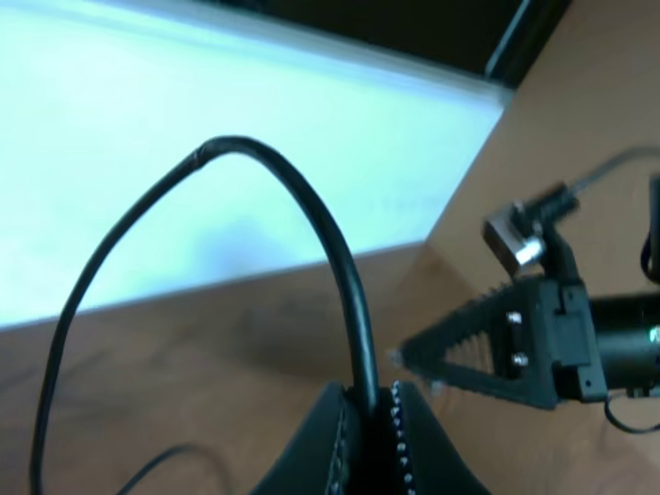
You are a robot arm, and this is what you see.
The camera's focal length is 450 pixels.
(1) Between the point at (x=197, y=92) and the point at (x=403, y=319), how far is it? In centimeters, please.
Solution: 52.5
(2) Along the viewing direction, how far away is the point at (x=477, y=94)? In centimeters, please.
Solution: 80.1
(3) Determine the additional camera distance of the point at (x=403, y=319) over the point at (x=197, y=92). In centimeters, please.
Solution: 34.0
(4) how far the point at (x=459, y=447) from the point at (x=464, y=241)
In centimeters, please.
Solution: 49.3
